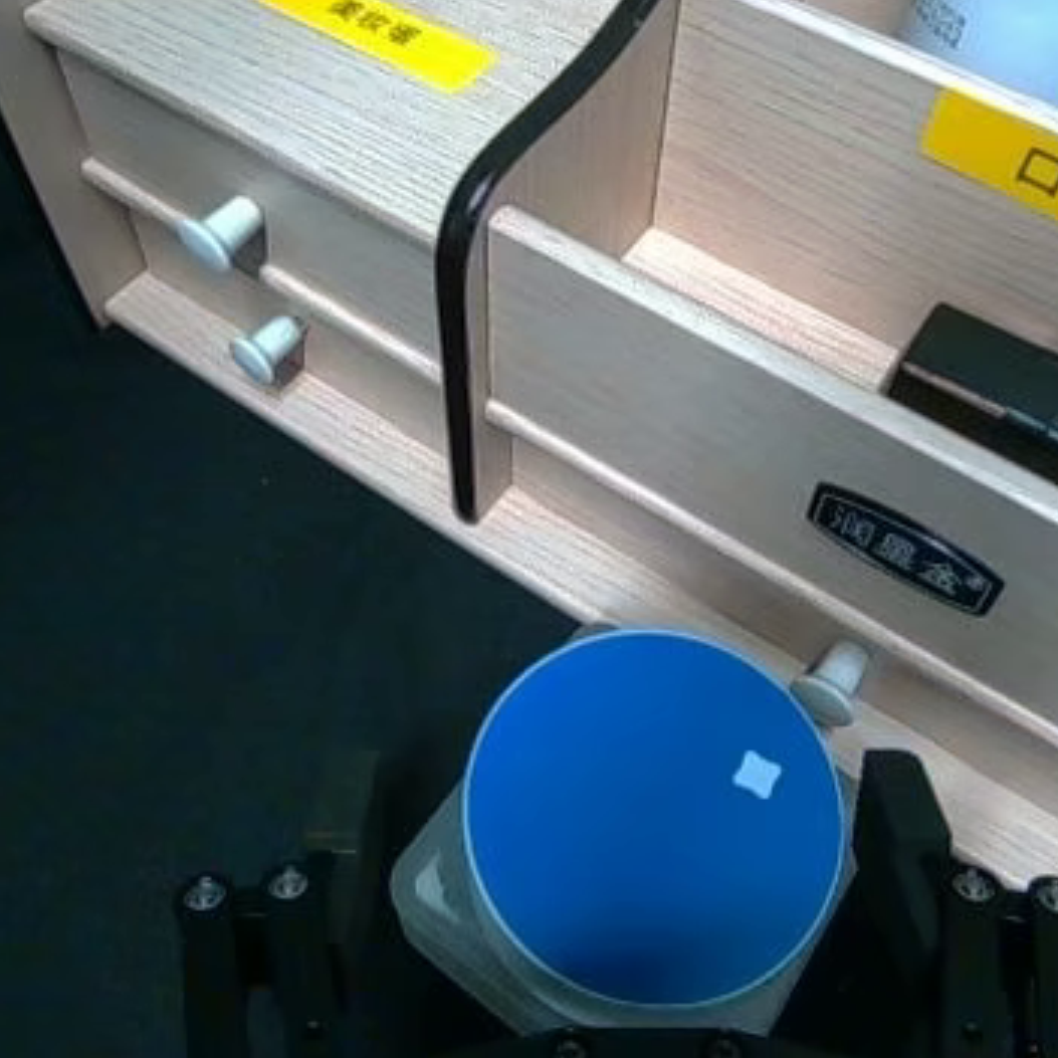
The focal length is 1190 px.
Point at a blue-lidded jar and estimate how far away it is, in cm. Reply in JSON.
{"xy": [658, 791], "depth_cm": 16.7}
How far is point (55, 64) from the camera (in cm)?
23.6
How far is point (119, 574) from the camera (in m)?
0.244
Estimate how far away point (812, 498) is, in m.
0.182
